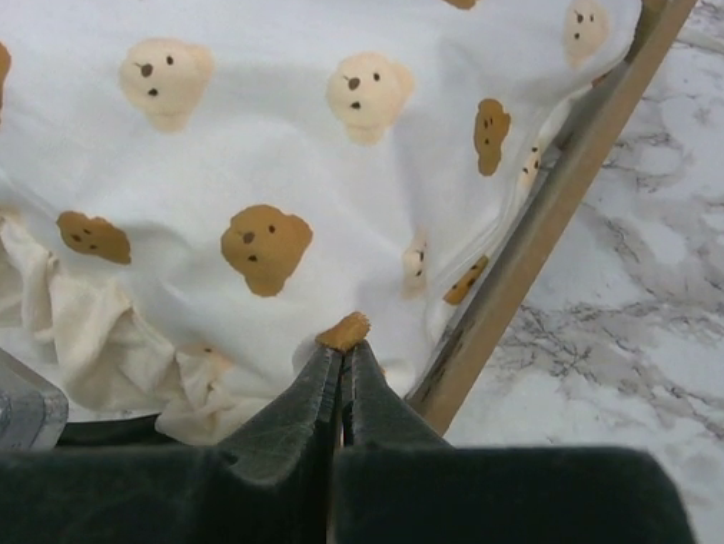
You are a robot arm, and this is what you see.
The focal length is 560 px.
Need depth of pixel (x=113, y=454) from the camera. 3.4 centimeters from the camera.
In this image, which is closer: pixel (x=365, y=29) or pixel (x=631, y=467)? Should be pixel (x=631, y=467).
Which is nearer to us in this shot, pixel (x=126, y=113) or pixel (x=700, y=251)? Pixel (x=126, y=113) is closest.
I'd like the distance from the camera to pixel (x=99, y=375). Roughly 29.4 centimeters from the viewpoint.
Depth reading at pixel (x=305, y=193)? It's about 24.1 centimeters away.
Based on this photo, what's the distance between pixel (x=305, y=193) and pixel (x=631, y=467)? approx 21.7 centimeters
